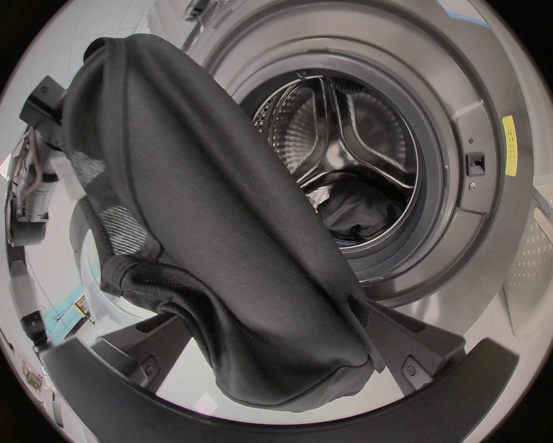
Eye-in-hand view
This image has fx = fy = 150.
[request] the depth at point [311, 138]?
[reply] 0.398 metres
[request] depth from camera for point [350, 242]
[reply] 0.298 metres
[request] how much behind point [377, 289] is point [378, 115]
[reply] 0.091 metres
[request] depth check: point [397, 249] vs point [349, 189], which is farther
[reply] Point [349, 189]
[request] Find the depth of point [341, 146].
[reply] 0.360 metres
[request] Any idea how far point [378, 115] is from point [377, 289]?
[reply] 0.405 metres
